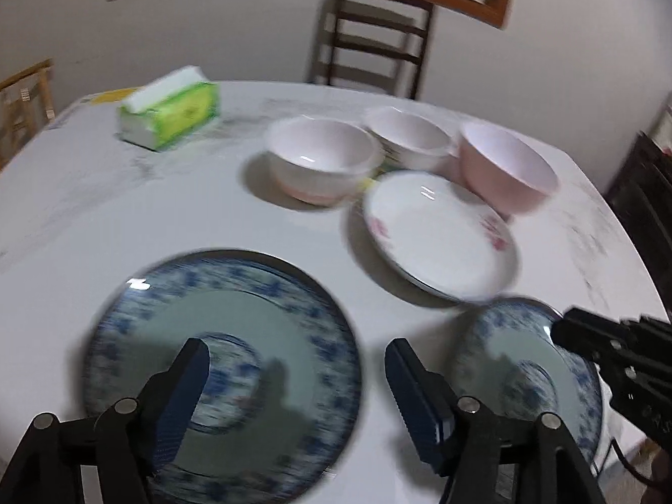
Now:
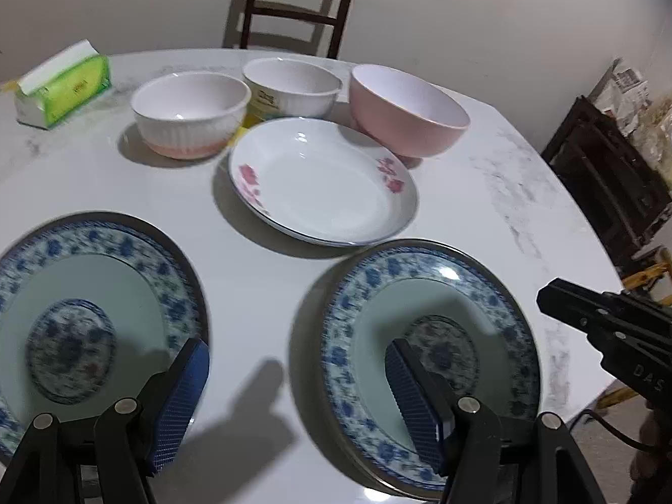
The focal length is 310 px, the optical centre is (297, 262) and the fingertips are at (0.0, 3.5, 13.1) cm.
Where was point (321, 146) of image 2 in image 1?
[438, 202]
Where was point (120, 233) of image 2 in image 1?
[267, 273]
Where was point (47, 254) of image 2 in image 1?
[184, 285]
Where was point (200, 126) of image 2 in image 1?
[342, 178]
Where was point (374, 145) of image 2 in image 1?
[480, 202]
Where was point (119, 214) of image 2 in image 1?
[266, 256]
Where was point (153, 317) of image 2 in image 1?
[302, 356]
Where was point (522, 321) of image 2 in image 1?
[592, 369]
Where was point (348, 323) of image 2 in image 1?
[467, 368]
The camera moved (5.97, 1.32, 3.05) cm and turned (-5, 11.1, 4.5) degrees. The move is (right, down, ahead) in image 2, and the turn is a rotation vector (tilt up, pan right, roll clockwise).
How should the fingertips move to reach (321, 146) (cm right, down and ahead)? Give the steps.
Same point in image 1: (438, 202)
Lens distortion: too large to triangulate
Depth by eye ≈ 30.7 cm
Right of the camera ≈ 2.5 cm
Down from the camera ≈ -12.1 cm
From the fingertips = (right, down, depth) - fingertips = (2.5, -12.1, 30.7) - (0.0, 3.5, 13.1) = (2.5, -15.6, 17.6) cm
Would the fingertips close on that exact spot? no
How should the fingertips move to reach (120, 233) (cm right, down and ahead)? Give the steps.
Same point in image 1: (267, 273)
Lens distortion: too large to triangulate
Depth by eye ≈ 19.9 cm
Right of the camera ≈ -12.9 cm
Down from the camera ≈ -2.2 cm
From the fingertips = (right, down, depth) - fingertips = (-12.9, -2.2, 19.9) - (0.0, 3.5, 13.1) = (-12.9, -5.7, 6.8) cm
Would the fingertips close on that exact spot? no
